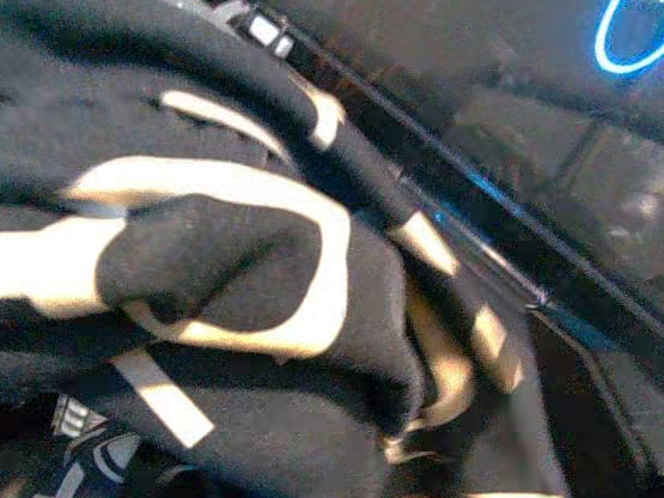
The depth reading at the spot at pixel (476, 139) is 240 millimeters.
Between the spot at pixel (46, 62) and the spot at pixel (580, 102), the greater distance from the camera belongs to the spot at pixel (580, 102).
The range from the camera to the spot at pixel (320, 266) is 68 millimeters.
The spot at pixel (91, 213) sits 62 millimeters from the camera.
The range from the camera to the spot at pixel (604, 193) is 222 millimeters.
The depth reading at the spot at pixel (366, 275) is 71 millimeters.
